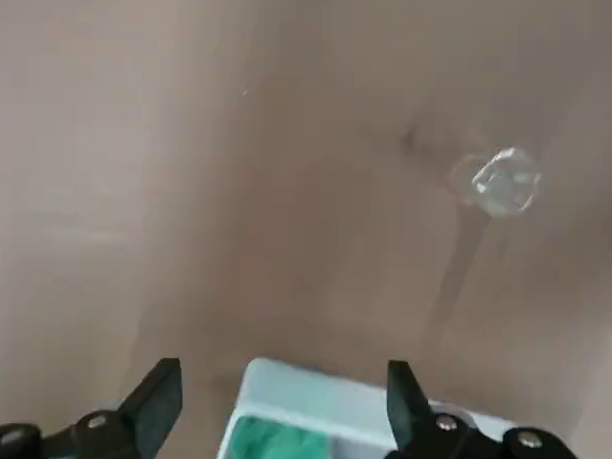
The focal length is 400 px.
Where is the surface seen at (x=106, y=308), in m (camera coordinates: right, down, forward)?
(-0.187, 0.074, 0.369)

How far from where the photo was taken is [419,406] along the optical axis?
10.7 cm

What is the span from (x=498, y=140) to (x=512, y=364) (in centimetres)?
23.1

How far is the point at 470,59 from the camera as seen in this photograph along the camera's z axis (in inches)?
13.28

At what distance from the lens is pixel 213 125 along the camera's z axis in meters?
0.338

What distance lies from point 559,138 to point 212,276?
34.0 cm

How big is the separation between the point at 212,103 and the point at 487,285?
0.307m

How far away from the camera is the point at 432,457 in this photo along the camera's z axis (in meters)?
0.081

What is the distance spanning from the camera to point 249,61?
0.328 m

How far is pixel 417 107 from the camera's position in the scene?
0.344 m

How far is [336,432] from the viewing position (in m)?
0.319

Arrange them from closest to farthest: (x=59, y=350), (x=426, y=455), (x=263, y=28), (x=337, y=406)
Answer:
(x=426, y=455)
(x=263, y=28)
(x=337, y=406)
(x=59, y=350)

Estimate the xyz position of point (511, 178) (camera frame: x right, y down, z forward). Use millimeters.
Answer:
(188, -47, 362)

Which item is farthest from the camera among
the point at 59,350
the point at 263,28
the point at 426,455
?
the point at 59,350

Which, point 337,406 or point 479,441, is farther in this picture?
point 337,406

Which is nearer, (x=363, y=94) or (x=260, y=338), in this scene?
(x=363, y=94)

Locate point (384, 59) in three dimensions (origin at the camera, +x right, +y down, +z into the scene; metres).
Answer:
(0.066, -0.142, 0.334)

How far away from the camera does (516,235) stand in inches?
14.75

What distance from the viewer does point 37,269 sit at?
1.171ft

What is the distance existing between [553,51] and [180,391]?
0.386m

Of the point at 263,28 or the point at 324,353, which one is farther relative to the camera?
the point at 324,353

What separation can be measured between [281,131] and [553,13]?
0.247 meters

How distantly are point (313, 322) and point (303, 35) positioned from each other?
0.256 metres
